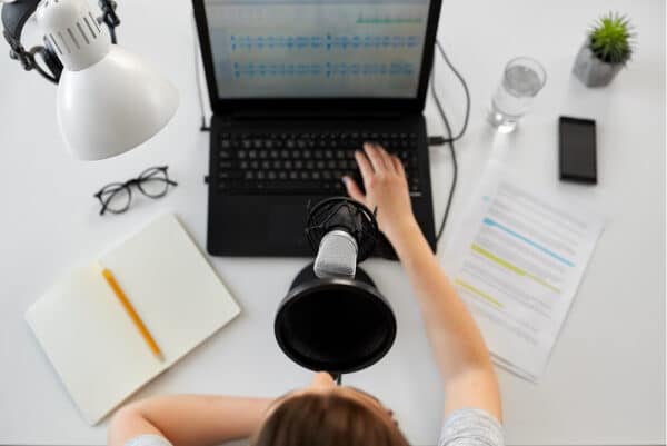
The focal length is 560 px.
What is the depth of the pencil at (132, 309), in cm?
85.8
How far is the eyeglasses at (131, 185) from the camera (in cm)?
94.4
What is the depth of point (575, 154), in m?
0.983
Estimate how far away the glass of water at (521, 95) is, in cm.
99.5
